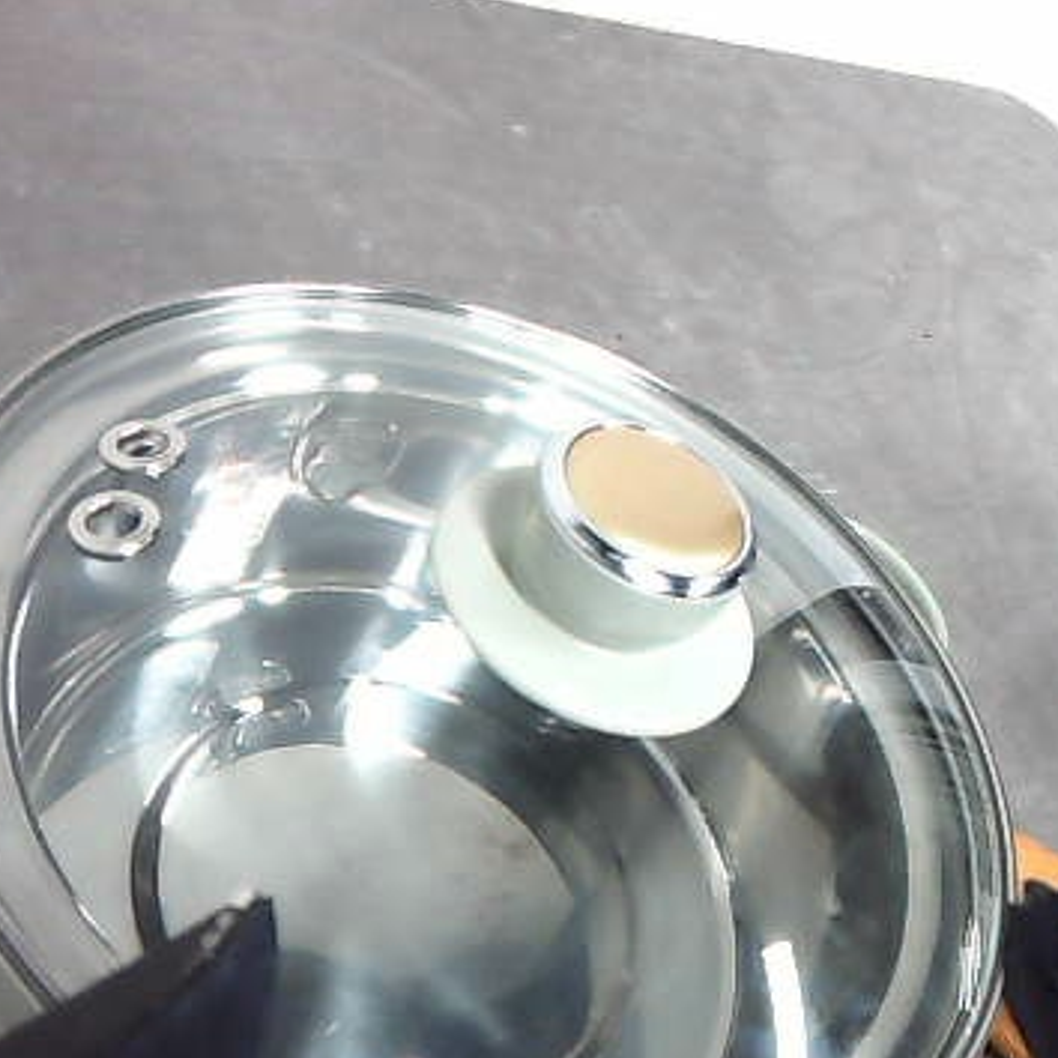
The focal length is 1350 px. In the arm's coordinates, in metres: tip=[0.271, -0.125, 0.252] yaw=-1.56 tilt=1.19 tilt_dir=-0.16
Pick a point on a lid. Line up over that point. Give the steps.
Lid: pixel (458, 748)
Spot straight below the gripper: below the image
Offset right in the image ≈ 0.021 m
Offset up in the image ≈ 0.179 m
Image right, in the arm's axes = (cos(yaw), sin(yaw)) = (cos(-1.56), sin(-1.56)) = (0.011, -1.000)
Image up, in the arm's axes = (-sin(yaw), cos(yaw)) = (1.000, 0.011)
Move = offset right × image right + offset up × image up = 0.021 × (0.011, -1.000) + 0.179 × (1.000, 0.011) = (0.179, -0.019) m
Goal = tip + move = (0.271, -0.125) + (0.179, -0.019) = (0.450, -0.144) m
Length of the move = √(0.179² + (-0.019)²) = 0.180 m
Lined up already (within 0.02 m)? 0.180 ≥ 0.02, so no
